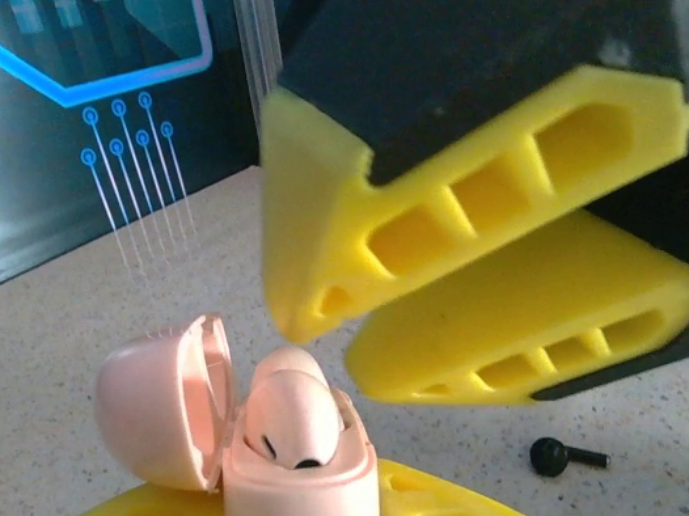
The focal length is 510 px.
The real-world width of the earbud at pixel (x=292, y=418) is close to 0.012m.
